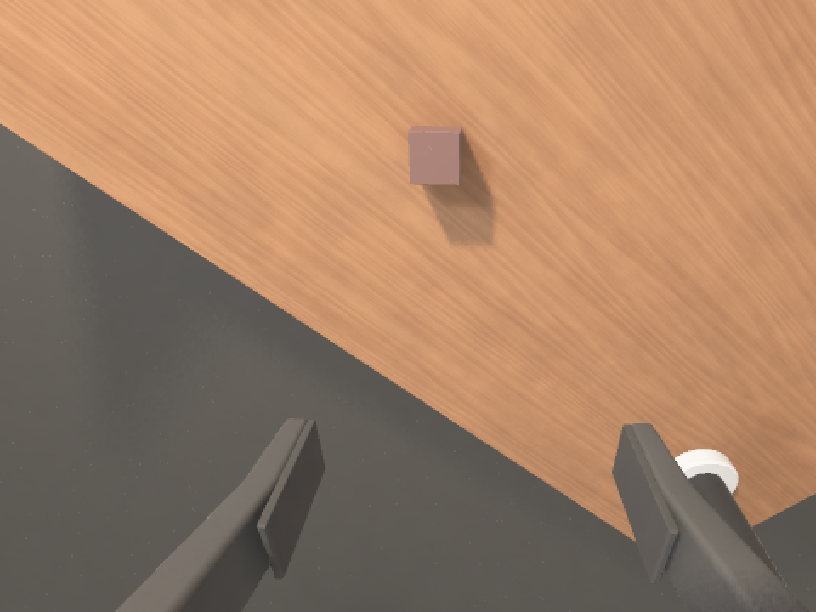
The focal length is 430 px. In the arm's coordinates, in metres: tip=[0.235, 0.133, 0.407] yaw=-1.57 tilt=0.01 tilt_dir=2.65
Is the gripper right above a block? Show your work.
Block: pixel (434, 155)
Spot straight below the gripper: (474, 175)
Offset right in the image ≈ -0.032 m
Offset up in the image ≈ 0.023 m
Image right, in the arm's axes = (cos(yaw), sin(yaw)) = (cos(-1.57), sin(-1.57)) = (0.001, -1.000)
Image up, in the arm's axes = (-sin(yaw), cos(yaw)) = (1.000, 0.001)
Move = offset right * image right + offset up * image up = -0.032 * (0.001, -1.000) + 0.023 * (1.000, 0.001) = (0.023, 0.032) m
Target = tip + move = (0.235, 0.133) + (0.023, 0.032) = (0.258, 0.165) m
Length of the move = sqrt(0.023^2 + 0.032^2) = 0.039 m
Lined up (within 0.02 m)? 0.039 >= 0.02, so no
